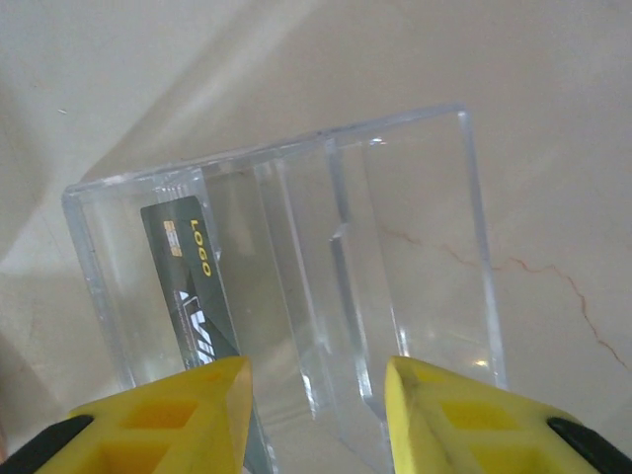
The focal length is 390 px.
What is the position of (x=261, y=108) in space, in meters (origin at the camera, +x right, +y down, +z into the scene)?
(-0.020, -0.048, 0.143)

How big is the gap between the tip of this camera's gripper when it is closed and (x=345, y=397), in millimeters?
79

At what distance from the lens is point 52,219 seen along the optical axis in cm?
13.4

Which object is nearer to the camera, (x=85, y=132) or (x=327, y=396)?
(x=85, y=132)

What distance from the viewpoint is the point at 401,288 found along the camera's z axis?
163 mm

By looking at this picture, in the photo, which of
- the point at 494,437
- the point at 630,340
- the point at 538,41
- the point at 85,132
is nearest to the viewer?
the point at 494,437

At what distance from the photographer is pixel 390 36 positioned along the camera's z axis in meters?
0.149

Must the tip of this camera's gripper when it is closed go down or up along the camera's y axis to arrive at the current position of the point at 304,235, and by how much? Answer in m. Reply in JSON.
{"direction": "up", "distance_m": 0.034}

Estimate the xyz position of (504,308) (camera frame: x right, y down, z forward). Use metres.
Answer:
(0.086, 0.032, 0.175)

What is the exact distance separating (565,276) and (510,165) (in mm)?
61

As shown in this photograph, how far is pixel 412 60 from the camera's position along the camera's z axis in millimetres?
152

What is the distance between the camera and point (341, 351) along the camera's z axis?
16.1 centimetres

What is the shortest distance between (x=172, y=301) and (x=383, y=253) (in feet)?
0.276

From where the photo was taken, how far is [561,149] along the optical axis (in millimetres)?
171

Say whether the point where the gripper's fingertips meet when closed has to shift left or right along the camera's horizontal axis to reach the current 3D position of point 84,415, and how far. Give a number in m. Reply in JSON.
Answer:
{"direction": "left", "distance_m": 0.040}

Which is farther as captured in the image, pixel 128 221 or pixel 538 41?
pixel 538 41

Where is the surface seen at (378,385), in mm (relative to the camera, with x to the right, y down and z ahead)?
(28, 64, 167)

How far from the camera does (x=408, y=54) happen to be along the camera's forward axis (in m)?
0.151

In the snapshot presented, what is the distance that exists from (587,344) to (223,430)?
19.1 centimetres

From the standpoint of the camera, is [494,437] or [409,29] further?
[409,29]

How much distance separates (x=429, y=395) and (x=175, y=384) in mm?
48

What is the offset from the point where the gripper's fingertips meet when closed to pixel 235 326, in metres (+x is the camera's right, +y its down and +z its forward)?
(-0.032, 0.001, 0.057)

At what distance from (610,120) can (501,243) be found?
3.00 inches

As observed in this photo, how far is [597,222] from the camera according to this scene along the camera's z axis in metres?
0.180

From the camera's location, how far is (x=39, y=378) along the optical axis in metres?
0.139

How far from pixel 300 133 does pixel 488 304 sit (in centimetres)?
11.1

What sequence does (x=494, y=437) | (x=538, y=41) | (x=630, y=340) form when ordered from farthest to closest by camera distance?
(x=630, y=340) > (x=538, y=41) > (x=494, y=437)
